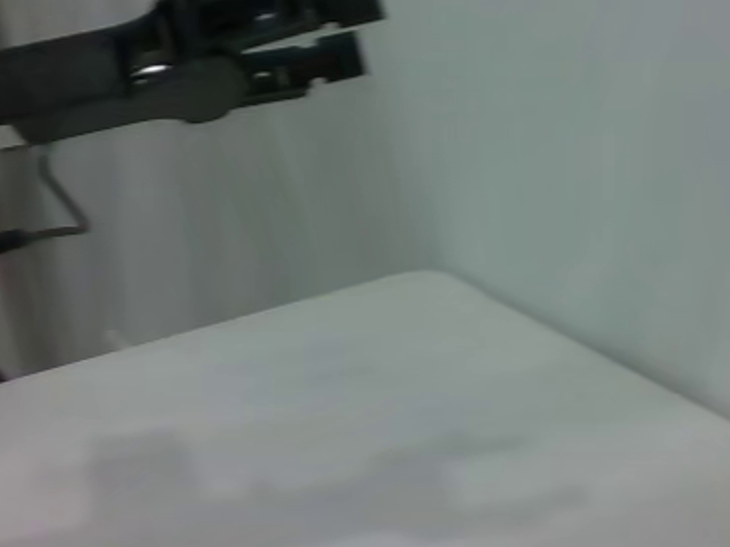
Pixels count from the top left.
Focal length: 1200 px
Estimate the distance between the camera and the point at (x=723, y=182). [cm] Answer in a sentence.
The point at (x=723, y=182) has a depth from the camera of 60.5 cm.

Of the point at (x=547, y=261) and the point at (x=635, y=490), is the latter farther from the camera?
no

distance from camera to the point at (x=355, y=482)? [cm] Answer in a sentence.
The estimated depth of the point at (x=355, y=482) from the camera is 63.5 cm.

